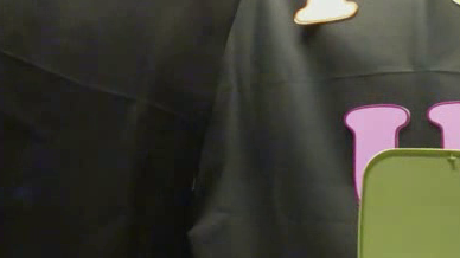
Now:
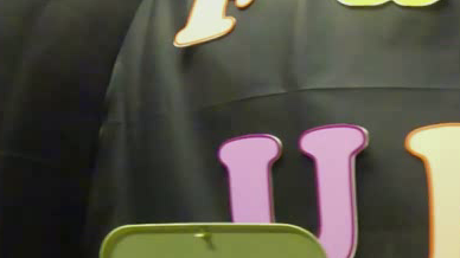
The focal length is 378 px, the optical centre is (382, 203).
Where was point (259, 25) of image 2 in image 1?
[381, 12]
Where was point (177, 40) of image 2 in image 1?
[297, 17]
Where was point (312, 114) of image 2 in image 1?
[438, 91]
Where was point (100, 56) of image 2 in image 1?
[218, 24]
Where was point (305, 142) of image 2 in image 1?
[433, 113]
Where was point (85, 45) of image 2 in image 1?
[207, 12]
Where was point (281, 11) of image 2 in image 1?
[402, 3]
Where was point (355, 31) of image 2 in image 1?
out of view
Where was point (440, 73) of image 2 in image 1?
out of view
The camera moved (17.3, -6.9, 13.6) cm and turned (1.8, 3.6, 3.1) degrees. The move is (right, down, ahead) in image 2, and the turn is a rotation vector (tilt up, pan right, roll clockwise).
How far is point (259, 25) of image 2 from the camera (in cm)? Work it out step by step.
In image 1: (381, 12)
Lens distortion: too large to triangulate
Depth by eye ≈ 66.7 cm
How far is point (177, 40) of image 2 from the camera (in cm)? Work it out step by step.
In image 1: (297, 17)
Lens distortion: too large to triangulate
Depth by eye ≈ 70.7 cm
